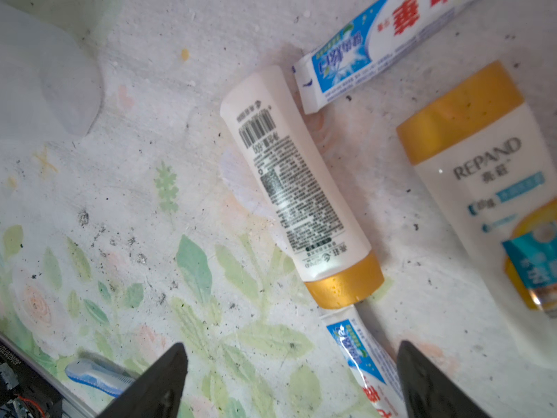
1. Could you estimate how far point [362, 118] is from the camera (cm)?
12.5 centimeters.
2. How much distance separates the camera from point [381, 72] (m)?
0.118 meters.
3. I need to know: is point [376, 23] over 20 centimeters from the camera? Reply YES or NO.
NO.
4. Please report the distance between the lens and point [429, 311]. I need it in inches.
5.1 inches.
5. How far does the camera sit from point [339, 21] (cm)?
12.1 centimeters.
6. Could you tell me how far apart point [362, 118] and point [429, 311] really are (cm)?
11.0 centimeters.
